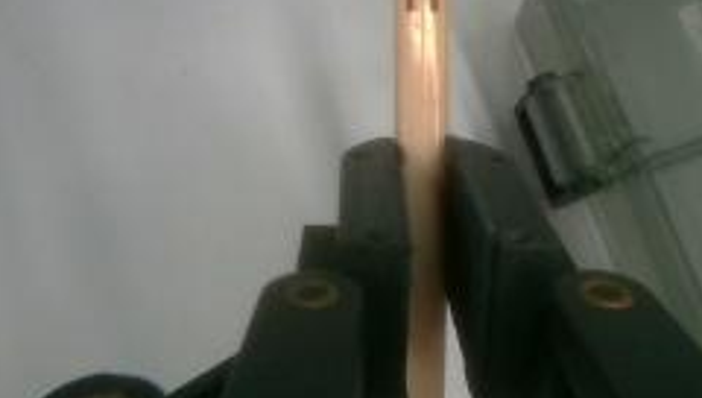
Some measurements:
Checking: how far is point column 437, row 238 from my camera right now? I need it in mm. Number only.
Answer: 94
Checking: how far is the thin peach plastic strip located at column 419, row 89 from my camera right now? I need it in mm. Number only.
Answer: 91
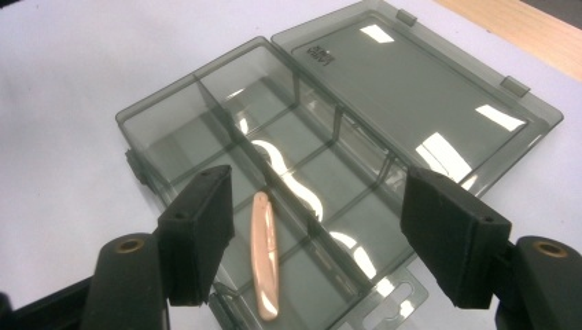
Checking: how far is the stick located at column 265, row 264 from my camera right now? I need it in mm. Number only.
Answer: 186
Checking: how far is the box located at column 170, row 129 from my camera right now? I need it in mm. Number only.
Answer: 252
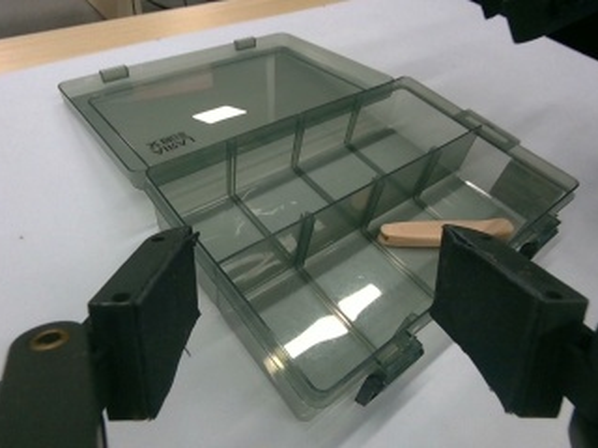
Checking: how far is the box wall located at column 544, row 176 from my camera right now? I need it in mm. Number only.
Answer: 238
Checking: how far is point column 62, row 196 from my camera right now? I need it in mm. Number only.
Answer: 222
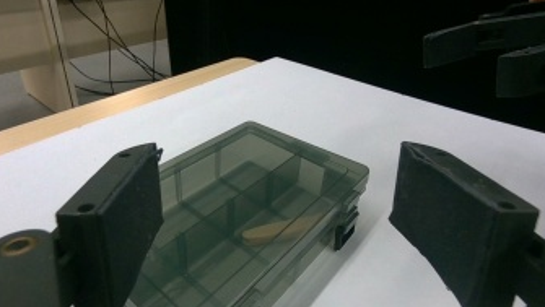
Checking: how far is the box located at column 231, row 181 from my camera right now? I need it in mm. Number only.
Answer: 348
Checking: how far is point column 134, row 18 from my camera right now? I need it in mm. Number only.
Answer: 1681
